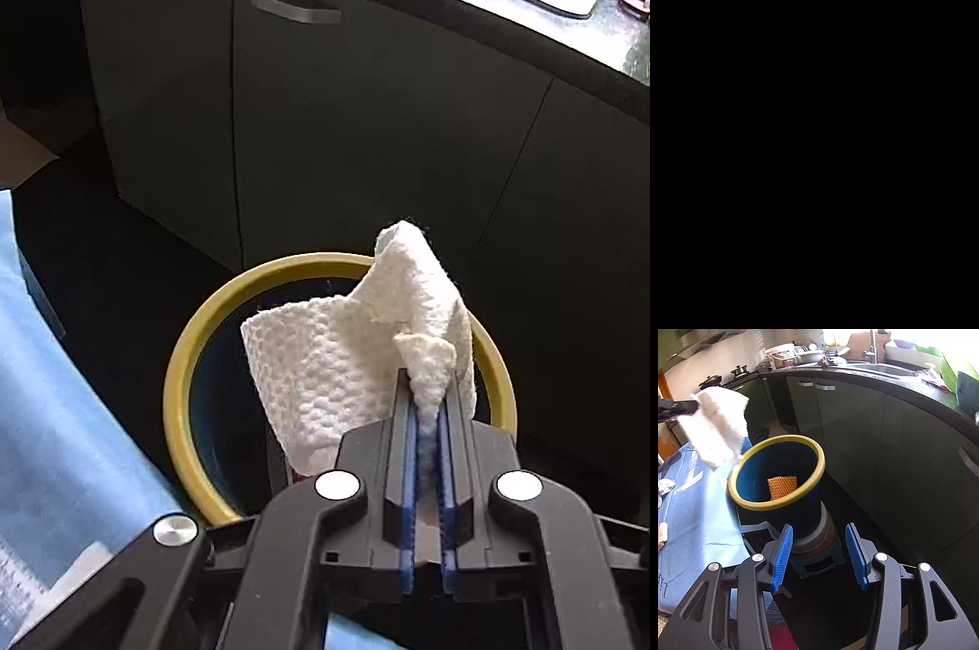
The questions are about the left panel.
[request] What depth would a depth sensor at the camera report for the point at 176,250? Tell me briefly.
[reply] I'd say 115.5 cm.
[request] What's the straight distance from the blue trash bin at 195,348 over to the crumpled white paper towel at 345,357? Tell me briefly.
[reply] Straight line: 22.6 cm.
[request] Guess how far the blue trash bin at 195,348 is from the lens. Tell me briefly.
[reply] 34.5 cm.
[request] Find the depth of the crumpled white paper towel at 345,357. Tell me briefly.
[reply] Maybe 14.0 cm.
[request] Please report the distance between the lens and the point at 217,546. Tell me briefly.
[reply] Depth: 7.7 cm.
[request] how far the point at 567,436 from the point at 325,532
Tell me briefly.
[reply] Close to 91.6 cm.
